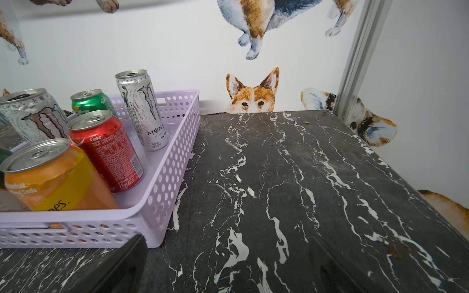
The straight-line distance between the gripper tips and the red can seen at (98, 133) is 8.7 inches.
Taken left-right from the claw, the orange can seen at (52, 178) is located 6.9 inches to the left.
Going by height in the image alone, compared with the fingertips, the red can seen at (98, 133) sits higher.
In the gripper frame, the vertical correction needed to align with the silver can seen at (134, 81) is 2.3 inches up.
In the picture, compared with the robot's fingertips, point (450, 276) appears lower.
